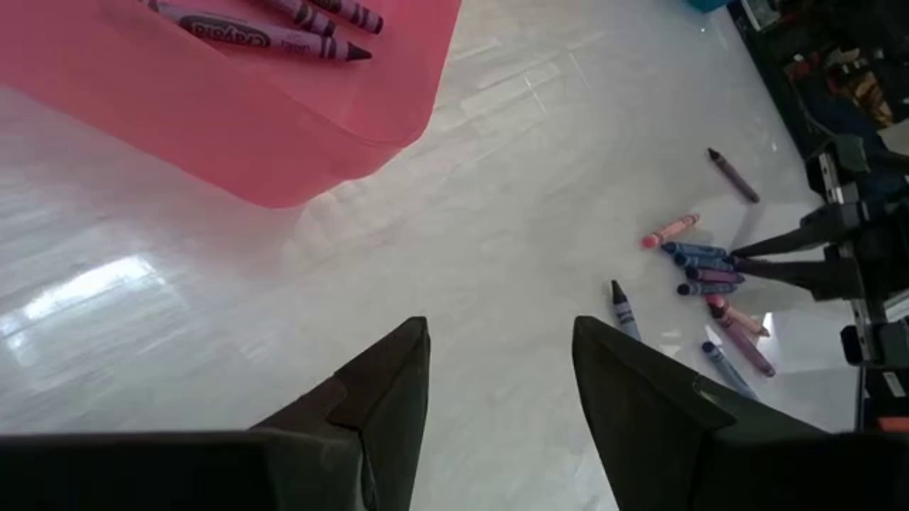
What depth does the camera see the pink crayon located at (655,239) at, in cm?
roughly 31.3 cm

What depth does the camera see the dark blue crayon located at (696,288) at, in cm?
roughly 32.6 cm

Is the dark blue crayon located at (696,288) left or right of the robot hand?
right

left/right distance from the fingertips to the pink crayon located at (655,239)
(in cm)
right by 12.4 cm

